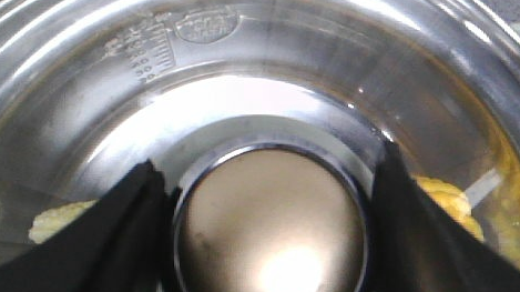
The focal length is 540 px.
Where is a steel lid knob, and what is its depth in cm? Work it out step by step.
Pixel: (267, 244)
Edges: (174, 248), (367, 248)
Size in the image = 367 − 174 = 193 px
Real size ≈ 3.8 cm
Depth = focal length × real size ÷ size in the image = 540 × 3.8 ÷ 193 = 10.6 cm
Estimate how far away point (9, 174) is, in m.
0.19
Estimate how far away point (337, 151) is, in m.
0.12
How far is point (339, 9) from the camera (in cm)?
20.8
